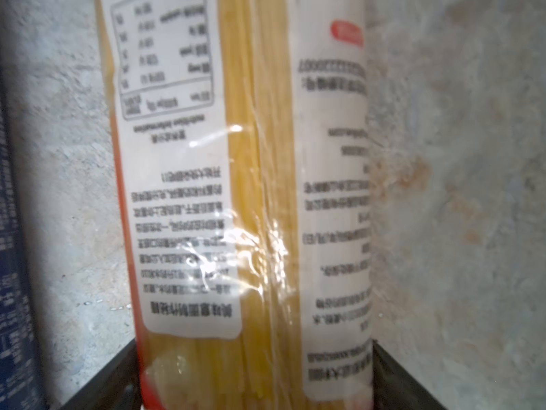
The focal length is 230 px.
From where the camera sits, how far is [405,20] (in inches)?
3.81

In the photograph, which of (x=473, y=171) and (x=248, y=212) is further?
(x=473, y=171)

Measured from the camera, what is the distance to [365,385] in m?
0.070

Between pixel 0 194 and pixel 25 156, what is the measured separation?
17 mm

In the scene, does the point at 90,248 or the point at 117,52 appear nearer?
the point at 117,52

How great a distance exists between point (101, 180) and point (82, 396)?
7.1 cm

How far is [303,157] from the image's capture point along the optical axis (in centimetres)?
6.0

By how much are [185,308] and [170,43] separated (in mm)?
68

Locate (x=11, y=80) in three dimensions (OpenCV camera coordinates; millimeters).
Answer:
(-106, -47, 88)

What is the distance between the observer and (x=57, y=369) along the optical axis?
94 mm

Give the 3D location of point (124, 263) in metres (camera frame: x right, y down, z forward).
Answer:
(-0.064, 0.023, 0.093)

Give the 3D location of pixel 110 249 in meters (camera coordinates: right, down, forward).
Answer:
(-0.070, 0.018, 0.093)

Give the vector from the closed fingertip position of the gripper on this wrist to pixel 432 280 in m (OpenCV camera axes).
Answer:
(0.074, -0.025, 0.009)

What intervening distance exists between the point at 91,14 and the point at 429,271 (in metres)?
0.169

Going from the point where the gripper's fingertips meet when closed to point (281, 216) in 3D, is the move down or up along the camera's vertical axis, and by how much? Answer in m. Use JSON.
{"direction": "up", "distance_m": 0.053}

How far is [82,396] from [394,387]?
9.2 cm

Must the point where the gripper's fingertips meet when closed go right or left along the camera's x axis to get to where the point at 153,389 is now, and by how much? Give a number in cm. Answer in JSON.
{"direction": "left", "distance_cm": 3.4}

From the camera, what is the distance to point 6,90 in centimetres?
8.8

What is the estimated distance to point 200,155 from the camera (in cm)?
6.0

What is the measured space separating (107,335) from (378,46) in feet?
0.526

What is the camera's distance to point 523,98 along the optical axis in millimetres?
100

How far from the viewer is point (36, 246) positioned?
0.091 meters

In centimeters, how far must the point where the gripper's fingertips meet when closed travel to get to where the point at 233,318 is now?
3.7

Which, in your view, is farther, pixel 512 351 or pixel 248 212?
pixel 512 351

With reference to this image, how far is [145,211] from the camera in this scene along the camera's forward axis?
0.205 feet
